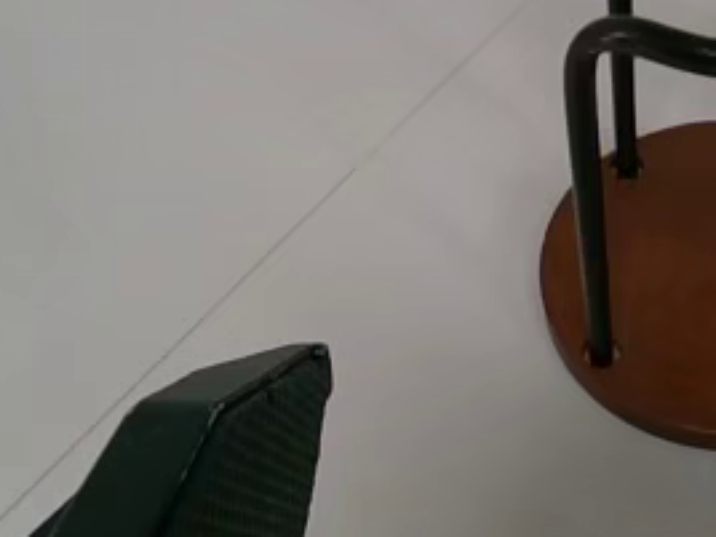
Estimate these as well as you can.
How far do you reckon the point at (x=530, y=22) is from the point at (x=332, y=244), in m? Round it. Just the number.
0.11
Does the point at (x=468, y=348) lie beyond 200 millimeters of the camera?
Yes
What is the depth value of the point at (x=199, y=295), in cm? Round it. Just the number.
35
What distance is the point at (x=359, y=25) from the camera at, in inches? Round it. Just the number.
16
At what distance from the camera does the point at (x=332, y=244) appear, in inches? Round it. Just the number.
14
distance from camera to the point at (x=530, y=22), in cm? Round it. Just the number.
38
